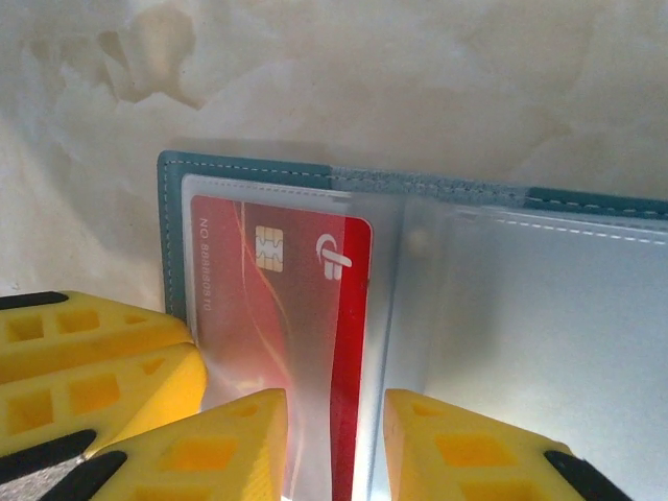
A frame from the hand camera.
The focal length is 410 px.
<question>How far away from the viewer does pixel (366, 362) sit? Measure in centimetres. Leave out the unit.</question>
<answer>10.0</answer>
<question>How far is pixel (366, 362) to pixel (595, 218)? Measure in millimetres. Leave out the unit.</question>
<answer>58</answer>
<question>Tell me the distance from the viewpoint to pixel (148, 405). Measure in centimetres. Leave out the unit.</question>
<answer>9.4</answer>
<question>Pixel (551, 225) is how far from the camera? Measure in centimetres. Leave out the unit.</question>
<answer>8.4</answer>
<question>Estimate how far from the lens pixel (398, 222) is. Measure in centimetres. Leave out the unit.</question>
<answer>9.7</answer>
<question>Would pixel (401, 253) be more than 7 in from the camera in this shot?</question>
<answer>no</answer>
